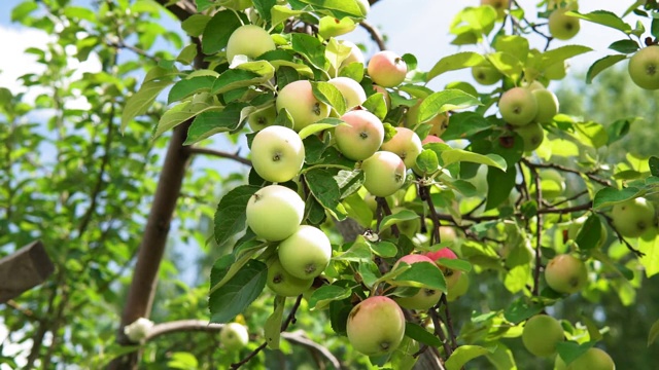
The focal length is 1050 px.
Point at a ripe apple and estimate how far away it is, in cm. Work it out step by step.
Pixel: (376, 326)
Opposite edges: (361, 353), (390, 298)
Size in the image = √((390 - 361)² + (353 - 298)²) = 62 px
Physical size ≈ 6.0 cm
Depth = focal length · physical size / size in the image = 1050 · 6.0 / 62 = 101.6 cm
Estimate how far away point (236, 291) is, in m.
1.05
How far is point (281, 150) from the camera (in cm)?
100.0
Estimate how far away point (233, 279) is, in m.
1.05
